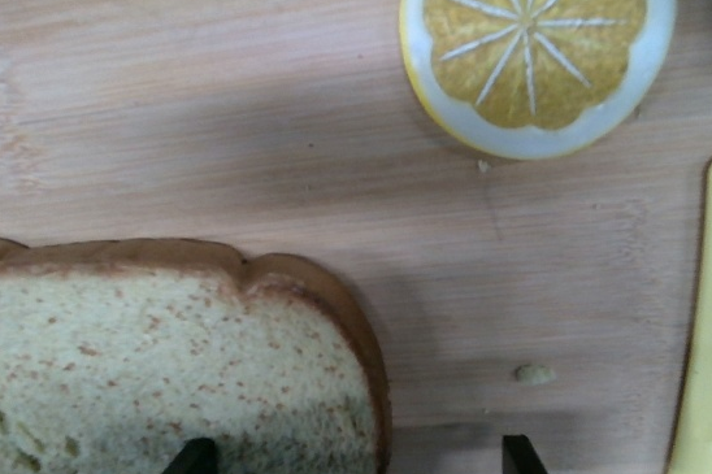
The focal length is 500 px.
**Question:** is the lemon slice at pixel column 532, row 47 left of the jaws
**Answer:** no

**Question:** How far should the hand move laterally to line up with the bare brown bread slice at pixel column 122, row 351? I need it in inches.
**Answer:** 2.5 inches to the left

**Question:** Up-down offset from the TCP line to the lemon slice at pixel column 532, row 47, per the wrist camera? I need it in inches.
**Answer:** 4.4 inches up

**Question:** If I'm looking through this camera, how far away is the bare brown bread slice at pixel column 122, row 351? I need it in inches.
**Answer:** 5.3 inches

